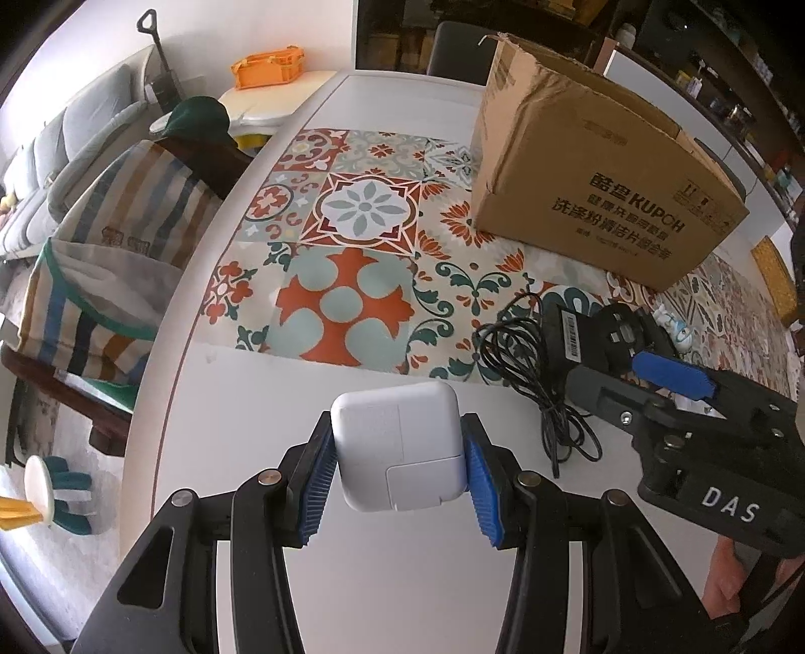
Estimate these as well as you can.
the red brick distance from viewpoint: Not found.
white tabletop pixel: (242, 403)
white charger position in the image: (398, 445)
